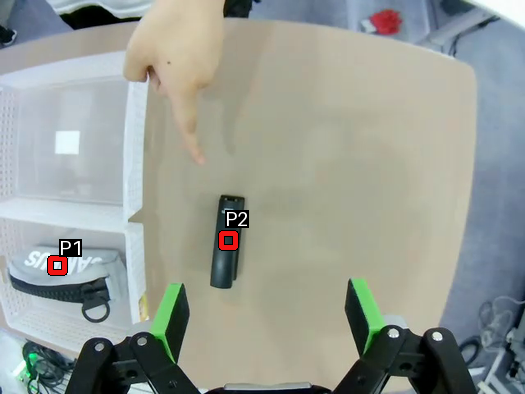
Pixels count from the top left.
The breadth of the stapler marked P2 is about 3.1 cm.
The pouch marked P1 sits 37.2 cm from the camera.
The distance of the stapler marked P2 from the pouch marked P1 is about 27.7 cm.
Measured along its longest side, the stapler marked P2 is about 11.7 cm.
